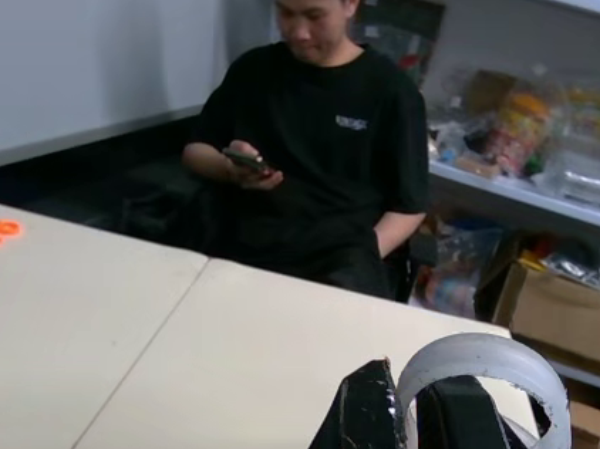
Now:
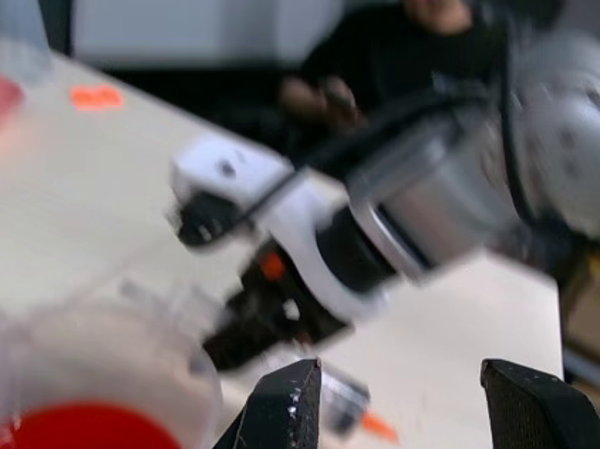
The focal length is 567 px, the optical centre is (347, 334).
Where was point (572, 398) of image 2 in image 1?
on the gripper
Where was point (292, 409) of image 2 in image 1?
on the gripper
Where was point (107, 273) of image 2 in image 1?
out of view
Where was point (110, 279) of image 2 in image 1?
out of view
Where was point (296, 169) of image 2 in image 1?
moved
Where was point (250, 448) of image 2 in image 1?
on the gripper
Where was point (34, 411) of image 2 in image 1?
out of view
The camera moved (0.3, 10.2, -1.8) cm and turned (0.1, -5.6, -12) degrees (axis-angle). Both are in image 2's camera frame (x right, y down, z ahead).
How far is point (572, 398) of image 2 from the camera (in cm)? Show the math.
In image 1: it moves with the camera, so can't triangulate
Depth by eye ≈ 7.7 cm
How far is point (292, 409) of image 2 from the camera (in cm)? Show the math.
In image 1: it moves with the camera, so can't triangulate
Depth by eye ≈ 7.5 cm
